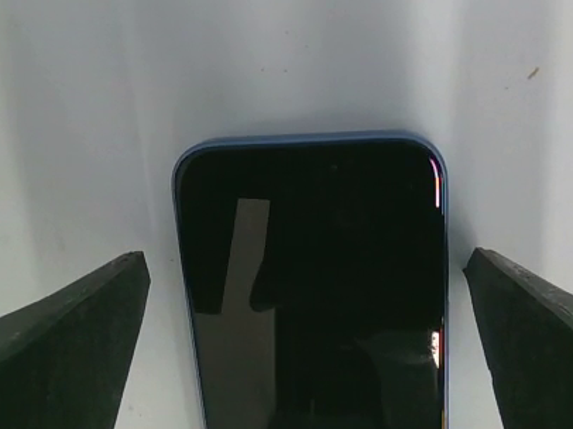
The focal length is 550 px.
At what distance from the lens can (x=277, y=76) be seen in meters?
0.139

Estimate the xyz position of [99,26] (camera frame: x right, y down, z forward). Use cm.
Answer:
(-4.8, -4.8, 14.1)

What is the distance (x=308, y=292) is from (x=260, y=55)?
0.064 meters

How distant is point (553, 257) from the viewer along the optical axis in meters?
0.144

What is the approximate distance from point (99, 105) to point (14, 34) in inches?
1.10

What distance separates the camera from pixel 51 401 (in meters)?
0.095

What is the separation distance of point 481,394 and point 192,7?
0.437 feet

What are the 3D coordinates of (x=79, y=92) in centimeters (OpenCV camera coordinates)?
(-5.4, -3.2, 14.7)

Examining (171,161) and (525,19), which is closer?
(525,19)

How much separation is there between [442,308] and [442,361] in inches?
0.65

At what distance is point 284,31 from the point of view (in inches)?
5.34

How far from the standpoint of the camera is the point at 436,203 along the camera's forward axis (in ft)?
0.454

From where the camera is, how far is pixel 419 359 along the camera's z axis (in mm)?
152

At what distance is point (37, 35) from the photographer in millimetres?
144

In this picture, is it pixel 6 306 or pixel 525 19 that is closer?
pixel 525 19

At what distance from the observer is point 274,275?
0.151m

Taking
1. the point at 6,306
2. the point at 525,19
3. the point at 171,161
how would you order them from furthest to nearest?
the point at 6,306
the point at 171,161
the point at 525,19

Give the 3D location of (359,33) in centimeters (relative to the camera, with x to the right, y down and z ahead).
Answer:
(1.8, -4.5, 13.4)

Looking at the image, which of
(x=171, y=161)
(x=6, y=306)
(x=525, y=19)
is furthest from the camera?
(x=6, y=306)

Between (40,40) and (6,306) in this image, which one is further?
(6,306)

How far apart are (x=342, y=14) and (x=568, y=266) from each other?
0.293 feet

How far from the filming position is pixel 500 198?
14.1 cm

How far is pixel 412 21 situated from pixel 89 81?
85 mm
